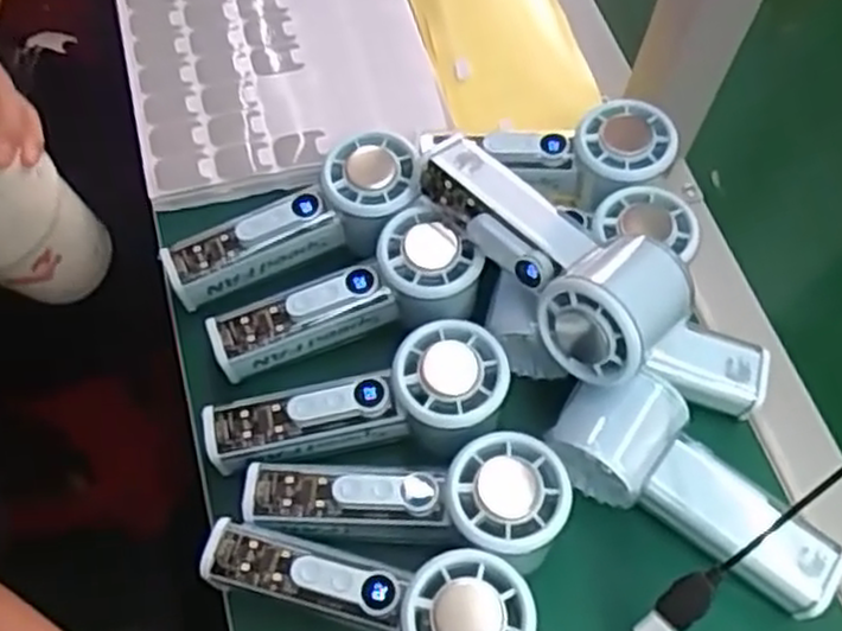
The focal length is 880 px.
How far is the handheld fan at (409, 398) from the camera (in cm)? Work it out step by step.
Endpoints: (214, 467), (508, 357)
Real span: about 15.8 cm
Apparent span = sqrt((508 - 214)^2 + (467 - 357)^2) = 314 px
Depth = focal length * real span / apparent span = 880 * 15.8 / 314 = 44.3 cm
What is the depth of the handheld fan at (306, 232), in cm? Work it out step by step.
Endpoints: (177, 298), (418, 156)
Real span: about 15.6 cm
Apparent span = sqrt((418 - 177)^2 + (298 - 156)^2) = 280 px
Depth = focal length * real span / apparent span = 880 * 15.6 / 280 = 49.0 cm
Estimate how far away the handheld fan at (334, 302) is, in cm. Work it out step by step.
Endpoints: (205, 328), (480, 251)
Real span: about 15.3 cm
Apparent span = sqrt((480 - 205)^2 + (328 - 251)^2) = 286 px
Depth = focal length * real span / apparent span = 880 * 15.3 / 286 = 47.1 cm
